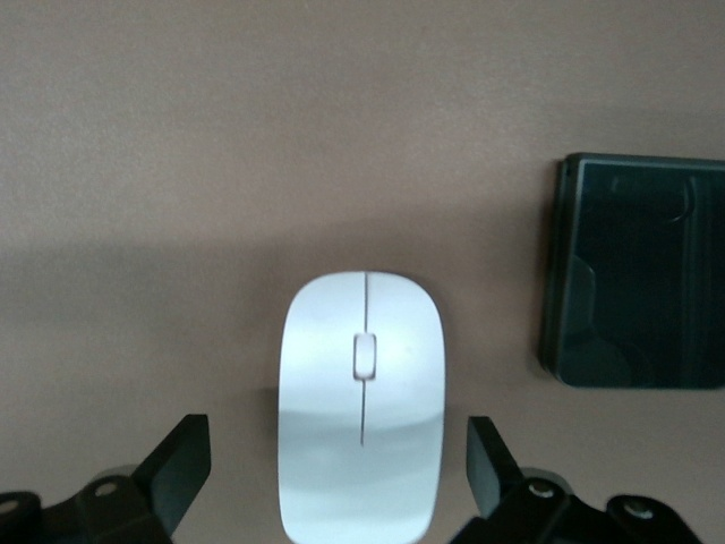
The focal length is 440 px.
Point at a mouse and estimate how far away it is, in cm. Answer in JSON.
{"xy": [364, 346], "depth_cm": 14.0}
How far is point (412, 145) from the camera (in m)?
0.154
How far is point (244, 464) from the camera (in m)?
0.170
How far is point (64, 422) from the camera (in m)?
0.164
